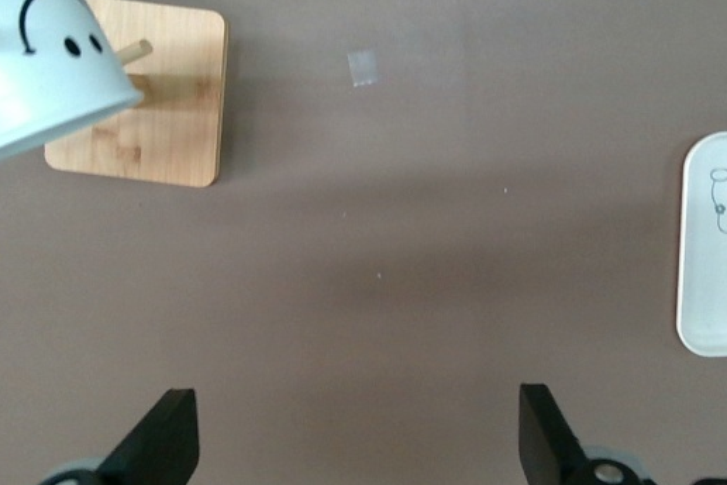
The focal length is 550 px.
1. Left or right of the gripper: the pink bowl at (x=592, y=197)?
Pink bowl not found
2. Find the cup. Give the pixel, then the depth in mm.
(x=11, y=45), 226 mm
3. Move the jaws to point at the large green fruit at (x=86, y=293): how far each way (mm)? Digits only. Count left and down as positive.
Can't see any large green fruit
